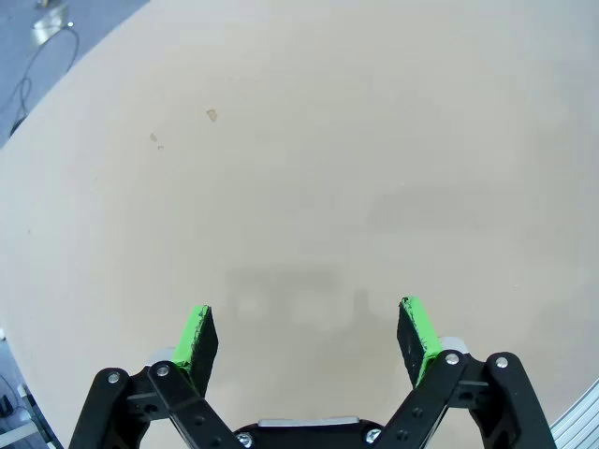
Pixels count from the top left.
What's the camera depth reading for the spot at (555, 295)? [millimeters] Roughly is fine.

220

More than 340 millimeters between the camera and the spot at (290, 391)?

no

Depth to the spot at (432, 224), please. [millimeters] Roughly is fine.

240

